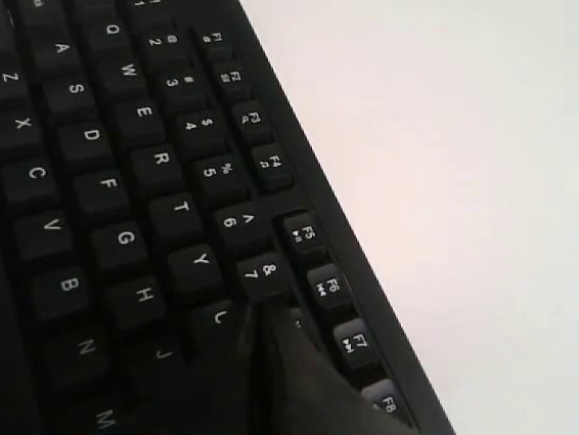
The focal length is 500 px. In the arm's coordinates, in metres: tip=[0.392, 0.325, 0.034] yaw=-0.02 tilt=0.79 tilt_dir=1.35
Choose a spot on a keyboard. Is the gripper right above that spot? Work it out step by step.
Keyboard: pixel (125, 183)
Where the gripper would land: (235, 379)
Error right in the picture ≈ -0.037 m
Error up in the picture ≈ 0.060 m
Picture right, in the arm's axes = (cos(yaw), sin(yaw)) = (cos(-0.02), sin(-0.02)) = (1.000, -0.020)
Picture up, in the arm's axes = (-sin(yaw), cos(yaw)) = (0.020, 1.000)
Move = error right * picture right + error up * picture up = -0.037 * (1.000, -0.020) + 0.060 * (0.020, 1.000) = (-0.036, 0.061) m
New position = tip + move = (0.392, 0.325) + (-0.036, 0.061) = (0.356, 0.386) m
Distance to move = sqrt((-0.036)^2 + 0.061^2) = 0.071 m
Lined up (within 0.02 m)? 0.071 >= 0.02, so no
